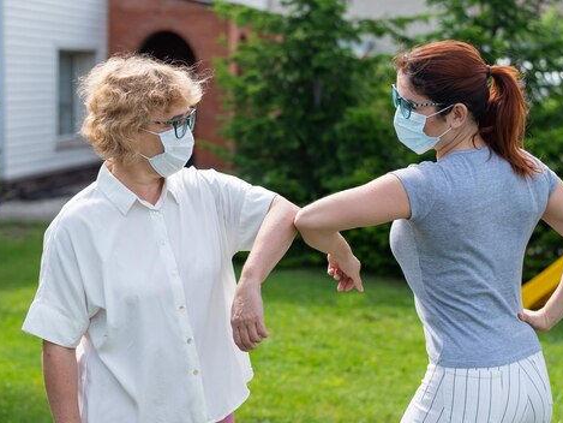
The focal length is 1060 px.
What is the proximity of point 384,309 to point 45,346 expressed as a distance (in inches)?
268

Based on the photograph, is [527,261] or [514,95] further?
[527,261]

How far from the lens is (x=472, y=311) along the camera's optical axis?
2860 millimetres

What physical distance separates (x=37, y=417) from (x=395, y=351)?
297 centimetres

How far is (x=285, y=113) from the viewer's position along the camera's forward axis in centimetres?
1245

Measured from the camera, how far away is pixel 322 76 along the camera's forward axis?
12.4m

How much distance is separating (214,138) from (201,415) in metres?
16.5

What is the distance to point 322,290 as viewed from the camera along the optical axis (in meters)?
10.5

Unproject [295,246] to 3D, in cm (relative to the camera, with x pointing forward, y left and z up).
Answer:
(1215, -16, -40)

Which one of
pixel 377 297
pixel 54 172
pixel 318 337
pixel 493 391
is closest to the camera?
pixel 493 391

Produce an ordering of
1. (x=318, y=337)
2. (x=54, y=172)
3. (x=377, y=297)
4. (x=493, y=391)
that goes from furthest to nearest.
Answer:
(x=54, y=172), (x=377, y=297), (x=318, y=337), (x=493, y=391)

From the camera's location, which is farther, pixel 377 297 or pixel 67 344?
pixel 377 297

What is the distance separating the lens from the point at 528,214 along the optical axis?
291 centimetres

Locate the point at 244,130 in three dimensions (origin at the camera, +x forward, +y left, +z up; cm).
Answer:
(1241, 43, 95)

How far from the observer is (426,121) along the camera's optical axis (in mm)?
2927

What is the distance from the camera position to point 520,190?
9.43ft

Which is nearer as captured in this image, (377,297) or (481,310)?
(481,310)

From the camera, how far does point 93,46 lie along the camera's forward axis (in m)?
19.8

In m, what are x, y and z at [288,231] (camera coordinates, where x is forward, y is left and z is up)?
(3.09, -0.02, -0.06)

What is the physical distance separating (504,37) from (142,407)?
9414mm

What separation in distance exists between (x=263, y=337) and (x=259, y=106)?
9.82 meters

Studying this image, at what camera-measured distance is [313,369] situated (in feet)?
24.0

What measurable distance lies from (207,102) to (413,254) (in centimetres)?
1688
